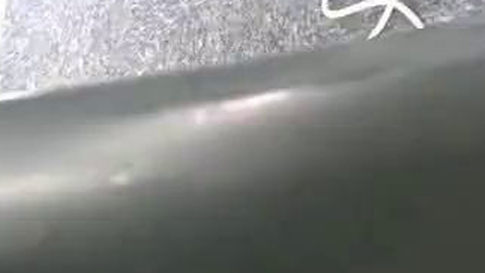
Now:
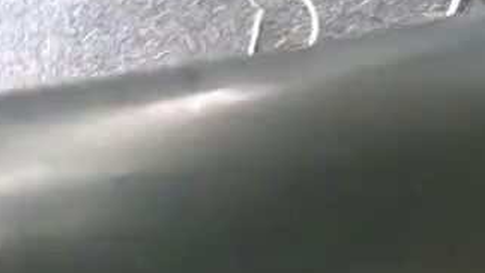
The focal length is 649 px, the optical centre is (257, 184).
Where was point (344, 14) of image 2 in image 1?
out of view
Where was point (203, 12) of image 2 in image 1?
out of view
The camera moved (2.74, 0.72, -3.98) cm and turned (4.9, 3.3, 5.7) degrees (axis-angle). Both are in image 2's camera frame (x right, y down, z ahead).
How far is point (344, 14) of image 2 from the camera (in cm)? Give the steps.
In image 1: out of view, so can't triangulate
Depth by eye ~ 74.7 cm
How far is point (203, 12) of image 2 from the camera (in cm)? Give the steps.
In image 1: out of view, so can't triangulate
Depth by eye ~ 93.4 cm
